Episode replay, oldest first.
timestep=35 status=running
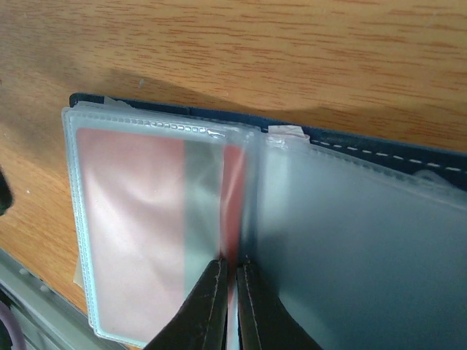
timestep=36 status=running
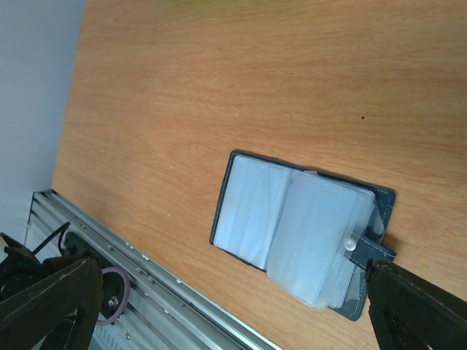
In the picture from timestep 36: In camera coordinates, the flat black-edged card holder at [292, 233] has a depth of 239 millimeters.
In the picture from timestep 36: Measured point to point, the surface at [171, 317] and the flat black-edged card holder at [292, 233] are 210 millimeters apart.
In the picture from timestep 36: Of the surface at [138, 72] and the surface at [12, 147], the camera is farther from the surface at [12, 147].
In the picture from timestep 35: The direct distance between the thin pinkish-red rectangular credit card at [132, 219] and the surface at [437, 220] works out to 88 millimeters.
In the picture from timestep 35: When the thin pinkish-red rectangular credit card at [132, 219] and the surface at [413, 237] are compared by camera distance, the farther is the thin pinkish-red rectangular credit card at [132, 219].
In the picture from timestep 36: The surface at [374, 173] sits 218 millimeters from the camera.
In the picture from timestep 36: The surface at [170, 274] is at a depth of 358 millimeters.
